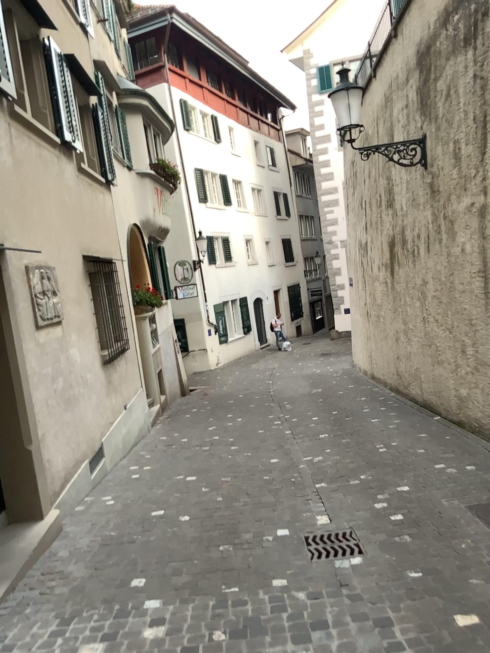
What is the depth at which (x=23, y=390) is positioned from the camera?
4.55m

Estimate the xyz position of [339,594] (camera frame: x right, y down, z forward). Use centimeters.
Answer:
(53, 153, 308)

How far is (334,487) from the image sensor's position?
494 cm

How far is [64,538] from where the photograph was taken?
178 inches

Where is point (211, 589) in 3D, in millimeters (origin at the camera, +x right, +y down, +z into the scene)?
(-210, 1626, 3334)

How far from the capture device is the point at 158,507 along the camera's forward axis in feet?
16.3

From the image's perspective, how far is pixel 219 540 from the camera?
4082 mm

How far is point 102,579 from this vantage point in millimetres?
3666

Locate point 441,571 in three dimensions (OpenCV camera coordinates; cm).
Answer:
(114, 144, 317)

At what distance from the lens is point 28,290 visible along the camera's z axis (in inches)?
191

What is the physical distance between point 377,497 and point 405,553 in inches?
41.9

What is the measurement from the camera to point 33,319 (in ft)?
16.2

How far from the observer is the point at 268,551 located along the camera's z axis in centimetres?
381

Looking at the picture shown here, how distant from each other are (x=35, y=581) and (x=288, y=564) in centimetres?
174
